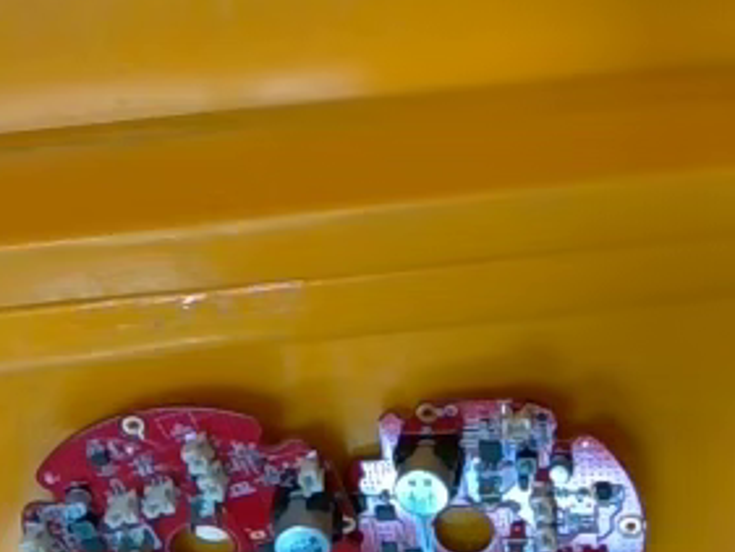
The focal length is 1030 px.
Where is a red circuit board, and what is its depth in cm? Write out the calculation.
Pixel: (145, 487)
Edges: (21, 523), (351, 506)
Size in pixels = sqrt((351 - 21)^2 + (523 - 506)^2) = 330 px
Real size: about 9.3 cm
Depth = focal length * real size / size in pixels = 1030 * 9.3 / 330 = 29.0 cm
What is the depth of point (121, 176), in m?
0.24
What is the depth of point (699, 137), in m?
0.23
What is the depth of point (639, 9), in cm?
26.6
